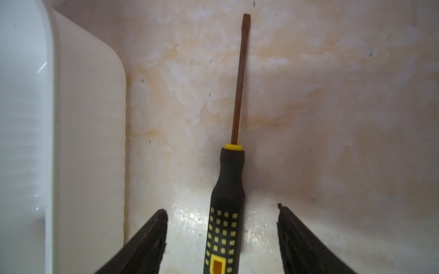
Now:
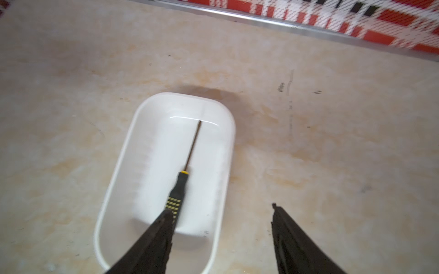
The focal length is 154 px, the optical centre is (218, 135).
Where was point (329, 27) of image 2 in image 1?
out of view
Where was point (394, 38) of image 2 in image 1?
out of view
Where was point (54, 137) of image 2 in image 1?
out of view
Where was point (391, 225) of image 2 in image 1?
out of view
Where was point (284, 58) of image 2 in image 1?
out of view
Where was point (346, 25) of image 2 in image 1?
out of view
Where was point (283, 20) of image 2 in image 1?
out of view
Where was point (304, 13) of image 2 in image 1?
out of view
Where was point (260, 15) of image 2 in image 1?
out of view
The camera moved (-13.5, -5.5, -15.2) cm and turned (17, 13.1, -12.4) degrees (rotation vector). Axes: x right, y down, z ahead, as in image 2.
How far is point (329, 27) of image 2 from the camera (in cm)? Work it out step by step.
Same point in image 1: out of view, so can't triangulate
Depth ≈ 37.7 cm
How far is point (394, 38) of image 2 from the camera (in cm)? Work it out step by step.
Same point in image 1: out of view, so can't triangulate
Depth ≈ 36.0 cm
